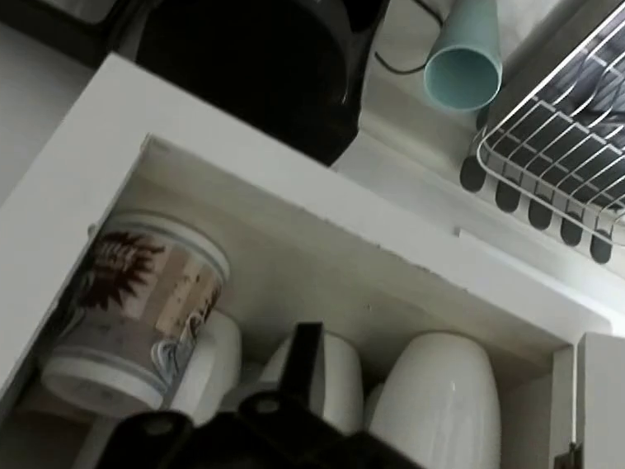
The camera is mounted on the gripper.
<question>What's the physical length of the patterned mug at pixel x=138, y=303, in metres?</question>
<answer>0.125</answer>
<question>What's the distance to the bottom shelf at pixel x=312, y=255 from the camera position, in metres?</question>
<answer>0.383</answer>
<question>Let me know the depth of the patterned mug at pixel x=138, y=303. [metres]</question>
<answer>0.371</answer>
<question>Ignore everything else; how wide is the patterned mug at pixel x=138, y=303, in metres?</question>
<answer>0.084</answer>
